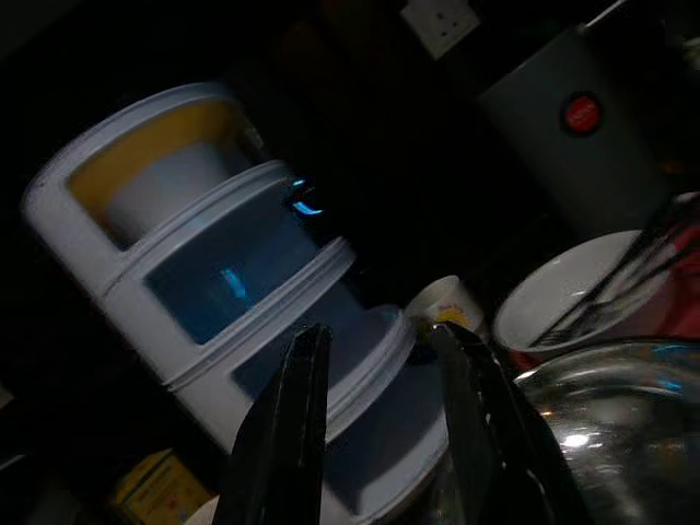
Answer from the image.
### distance from camera to the point at (570, 314)?
Estimated at 41.0 cm.

### Estimate the camera's range to the point at (223, 190).
About 39.2 cm from the camera.

### Compute the norm of the vector from the point at (408, 20) to the point at (549, 389).
~51.9 cm

### Report the depth value at the point at (408, 20).
The depth is 59.6 cm.

